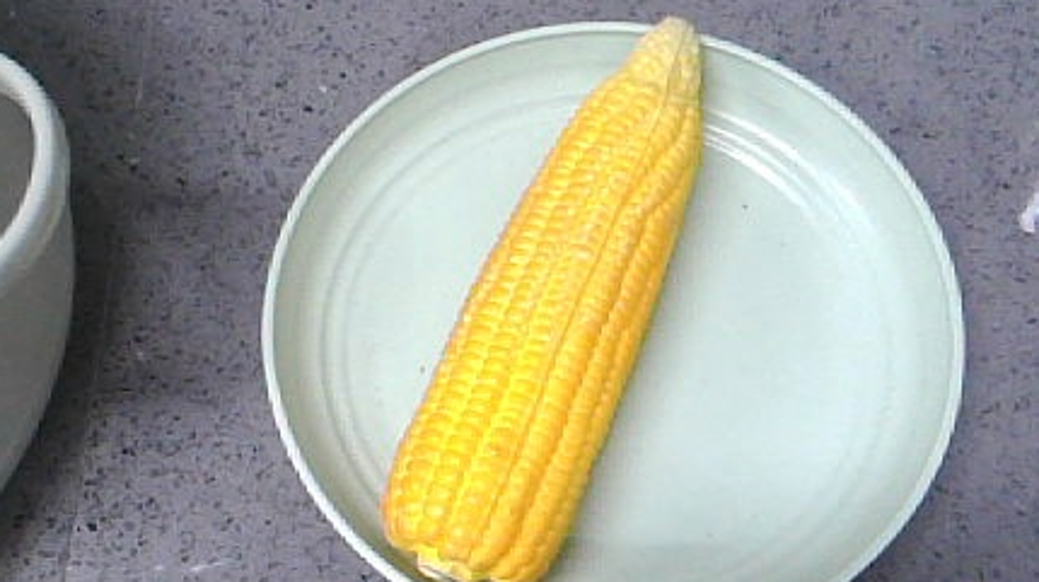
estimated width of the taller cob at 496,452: 4.6 cm
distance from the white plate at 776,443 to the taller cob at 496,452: 9.2 cm
